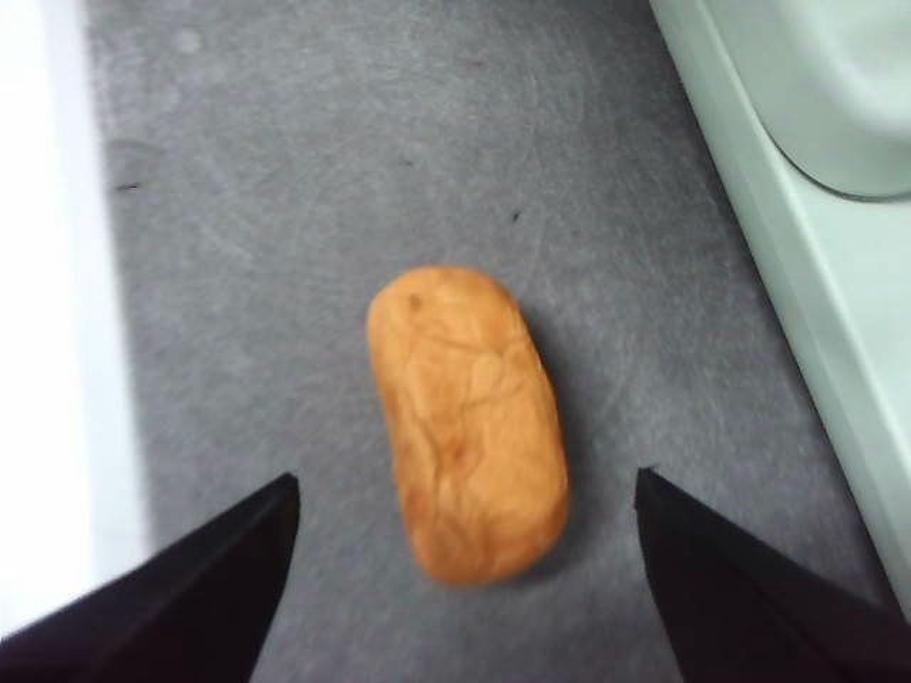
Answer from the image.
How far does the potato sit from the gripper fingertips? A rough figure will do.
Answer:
5 cm.
